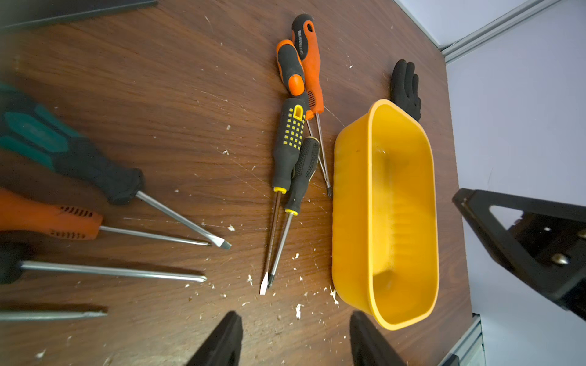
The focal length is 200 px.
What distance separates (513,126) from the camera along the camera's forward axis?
20.76 inches

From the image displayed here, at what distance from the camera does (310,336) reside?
0.767 feet

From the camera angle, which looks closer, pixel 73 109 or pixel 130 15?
pixel 73 109

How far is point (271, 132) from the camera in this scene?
0.229m

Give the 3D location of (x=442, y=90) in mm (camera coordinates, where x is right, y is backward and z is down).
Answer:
(431, -595, -292)

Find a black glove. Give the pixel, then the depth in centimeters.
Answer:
(406, 89), 40.6 centimeters

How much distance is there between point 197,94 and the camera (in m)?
0.186

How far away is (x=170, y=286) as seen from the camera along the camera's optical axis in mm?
160

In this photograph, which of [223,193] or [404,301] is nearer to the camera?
[223,193]

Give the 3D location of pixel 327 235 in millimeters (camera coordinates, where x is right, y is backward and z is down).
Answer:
(43, -265, 46)

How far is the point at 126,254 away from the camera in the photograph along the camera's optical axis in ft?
0.480

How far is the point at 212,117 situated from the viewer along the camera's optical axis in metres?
0.192

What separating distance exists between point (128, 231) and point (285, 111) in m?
0.169

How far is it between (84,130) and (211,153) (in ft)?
0.271

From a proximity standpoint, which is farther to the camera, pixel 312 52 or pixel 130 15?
pixel 312 52

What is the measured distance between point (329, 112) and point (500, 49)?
616 millimetres

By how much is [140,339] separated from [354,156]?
0.808 ft

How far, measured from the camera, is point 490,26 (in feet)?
1.783
